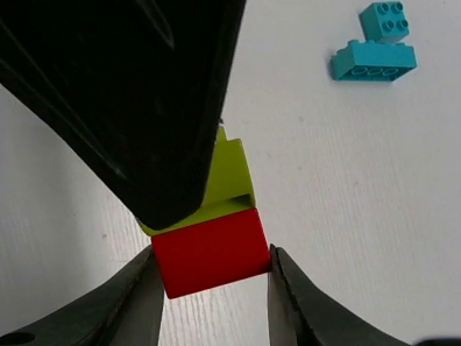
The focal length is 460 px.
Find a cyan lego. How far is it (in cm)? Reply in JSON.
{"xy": [370, 61], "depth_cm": 36.5}
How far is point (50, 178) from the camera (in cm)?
29.7
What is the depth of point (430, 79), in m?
0.427
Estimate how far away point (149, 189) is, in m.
0.087
